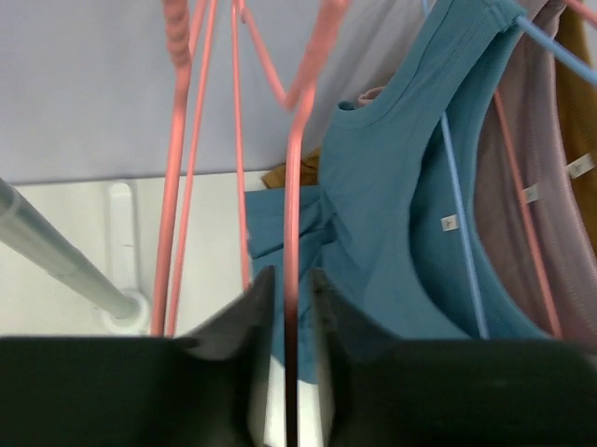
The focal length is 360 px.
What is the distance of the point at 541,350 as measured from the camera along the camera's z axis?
34 millimetres

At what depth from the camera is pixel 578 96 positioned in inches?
9.78

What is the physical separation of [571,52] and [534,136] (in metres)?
0.058

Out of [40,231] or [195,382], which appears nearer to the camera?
[195,382]

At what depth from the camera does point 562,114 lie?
26.0 cm

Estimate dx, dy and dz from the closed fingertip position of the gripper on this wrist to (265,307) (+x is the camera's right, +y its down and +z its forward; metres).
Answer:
(-0.007, 0.003, -0.051)

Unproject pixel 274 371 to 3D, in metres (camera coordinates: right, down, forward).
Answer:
(-0.033, 0.192, 0.482)

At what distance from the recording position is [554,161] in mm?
244

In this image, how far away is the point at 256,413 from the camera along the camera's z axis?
6.5cm

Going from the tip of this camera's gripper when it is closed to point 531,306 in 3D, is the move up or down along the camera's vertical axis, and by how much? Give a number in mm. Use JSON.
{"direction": "down", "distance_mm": 39}

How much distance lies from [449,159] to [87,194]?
486 millimetres

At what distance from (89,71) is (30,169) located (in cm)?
21.5

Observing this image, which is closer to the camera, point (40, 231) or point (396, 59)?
point (40, 231)

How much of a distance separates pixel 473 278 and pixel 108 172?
0.489 metres

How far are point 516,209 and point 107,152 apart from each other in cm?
46.8

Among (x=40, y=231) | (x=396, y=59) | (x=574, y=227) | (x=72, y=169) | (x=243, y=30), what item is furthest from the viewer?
(x=72, y=169)

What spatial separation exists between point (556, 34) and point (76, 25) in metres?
0.366

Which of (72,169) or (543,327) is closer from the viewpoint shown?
(543,327)

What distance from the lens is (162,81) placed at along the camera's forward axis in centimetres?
37.3

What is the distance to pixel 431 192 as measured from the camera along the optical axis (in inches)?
12.04

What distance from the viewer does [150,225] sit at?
520 millimetres

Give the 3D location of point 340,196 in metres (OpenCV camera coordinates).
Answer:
(0.052, -0.037, 0.456)

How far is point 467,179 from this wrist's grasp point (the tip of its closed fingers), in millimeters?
178

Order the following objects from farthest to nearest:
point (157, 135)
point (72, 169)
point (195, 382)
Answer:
point (72, 169), point (157, 135), point (195, 382)

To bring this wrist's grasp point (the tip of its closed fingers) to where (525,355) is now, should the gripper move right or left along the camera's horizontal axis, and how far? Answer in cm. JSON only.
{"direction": "right", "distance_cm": 2.3}

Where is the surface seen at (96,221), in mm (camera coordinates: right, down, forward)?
(-286, -8, 509)

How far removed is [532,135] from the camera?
0.847 ft
